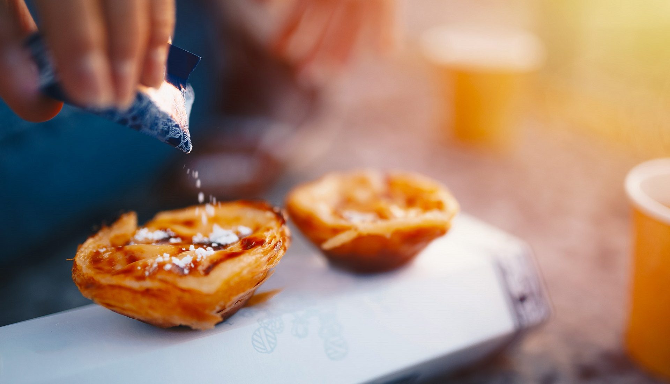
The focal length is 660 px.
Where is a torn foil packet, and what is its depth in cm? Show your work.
Location: (148, 101)
Endpoints: (38, 68), (190, 111)
Span in pixels = sqrt((190 - 38)^2 + (111 - 68)^2) = 158 px
Real span ≈ 5.2 cm
Distance from the camera = focal length * real span / span in pixels = 660 * 5.2 / 158 = 21.7 cm
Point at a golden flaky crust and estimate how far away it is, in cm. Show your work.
Location: (183, 263)
Endpoints: (76, 283), (289, 241)
Span in pixels = sqrt((289 - 76)^2 + (283 - 241)^2) = 217 px
Real span ≈ 8.0 cm
Distance from the camera = focal length * real span / span in pixels = 660 * 8.0 / 217 = 24.3 cm
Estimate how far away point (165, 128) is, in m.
0.220
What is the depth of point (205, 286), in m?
0.232
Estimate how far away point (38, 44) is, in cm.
20.3
